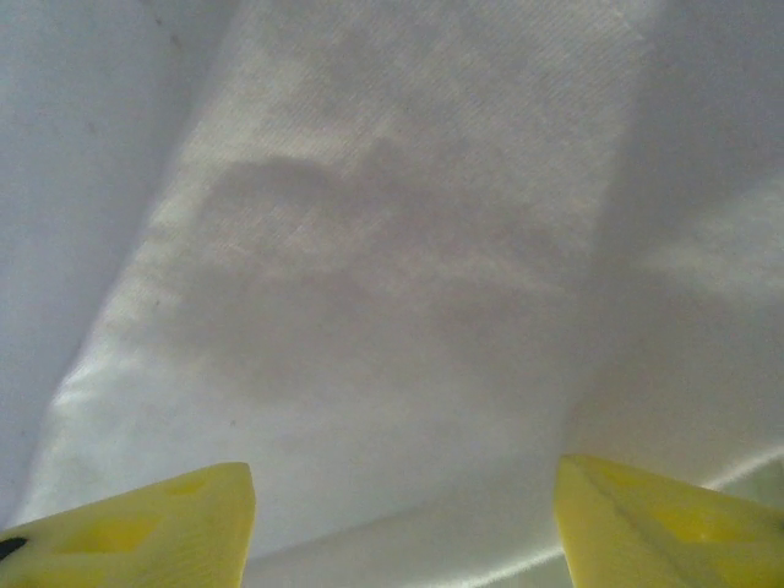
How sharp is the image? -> Rather soft and slightly grainy.
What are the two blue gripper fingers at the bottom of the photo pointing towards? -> The gripper fingers are yellow, not blue, and they point towards the white fabric.
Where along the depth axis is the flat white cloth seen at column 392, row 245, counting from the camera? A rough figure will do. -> About 0.09 meters.
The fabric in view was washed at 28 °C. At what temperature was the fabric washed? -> The fabric was washed at 28 °C.
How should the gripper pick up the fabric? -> Pinch a fold or edge gently.
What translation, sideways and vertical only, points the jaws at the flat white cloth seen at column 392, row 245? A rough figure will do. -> 0.00 meters to the left, 0.04 meters up.
